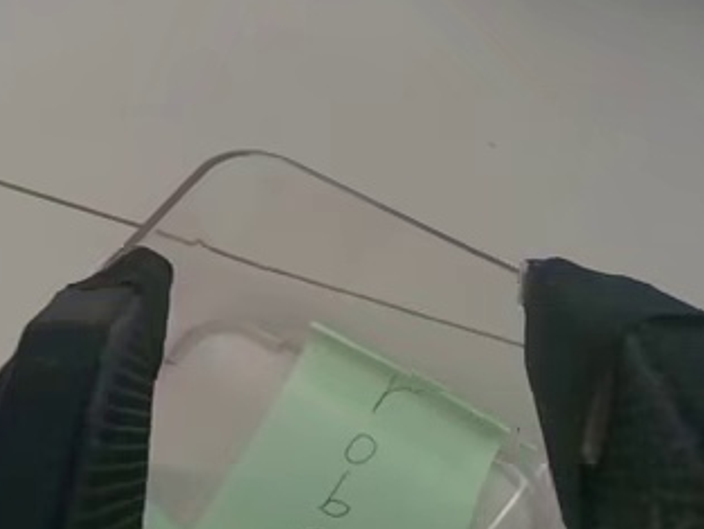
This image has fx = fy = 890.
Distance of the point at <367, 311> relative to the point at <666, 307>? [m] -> Straight line: 0.157 m.
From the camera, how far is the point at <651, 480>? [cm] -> 7.2 cm.
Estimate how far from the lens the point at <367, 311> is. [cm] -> 23.5 cm from the camera.
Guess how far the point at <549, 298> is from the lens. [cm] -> Roughly 9.2 cm from the viewpoint.
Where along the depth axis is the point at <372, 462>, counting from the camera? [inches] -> Its depth is about 7.9 in.
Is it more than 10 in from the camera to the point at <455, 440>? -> No.
